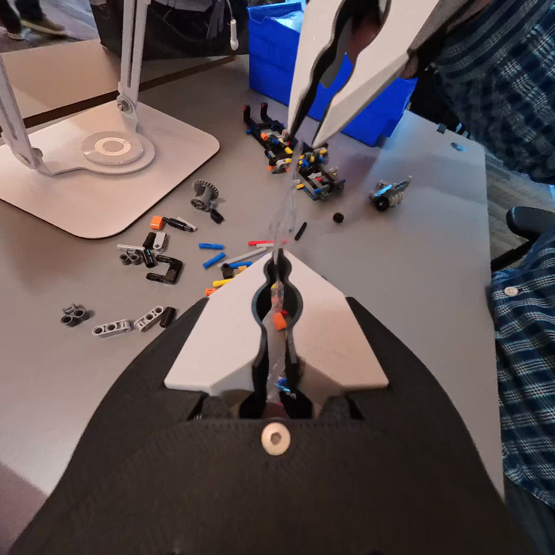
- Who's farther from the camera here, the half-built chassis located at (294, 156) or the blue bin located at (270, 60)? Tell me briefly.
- The blue bin is the more distant one.
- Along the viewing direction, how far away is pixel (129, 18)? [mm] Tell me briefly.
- Estimated at 230 mm.
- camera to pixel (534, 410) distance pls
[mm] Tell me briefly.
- 221 mm from the camera.
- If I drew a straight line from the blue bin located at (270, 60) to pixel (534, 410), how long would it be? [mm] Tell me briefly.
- It's about 589 mm.
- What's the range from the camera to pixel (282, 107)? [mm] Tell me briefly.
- I'd estimate 439 mm.
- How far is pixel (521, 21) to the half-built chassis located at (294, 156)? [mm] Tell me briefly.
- About 227 mm.
